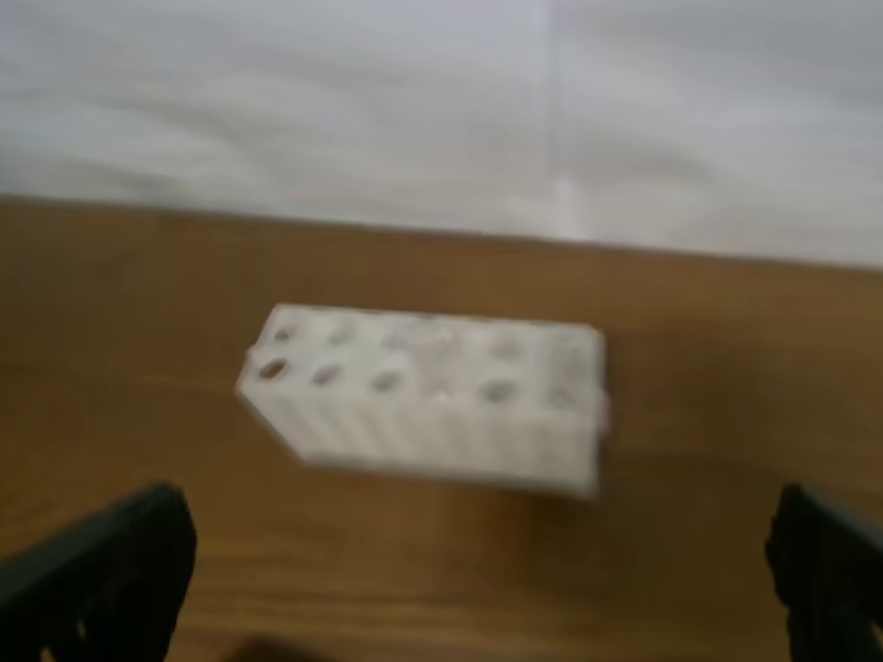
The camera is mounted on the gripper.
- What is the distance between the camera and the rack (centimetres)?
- Roughly 29.2 centimeters
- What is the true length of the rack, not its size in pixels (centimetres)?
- Roughly 18.6 centimeters
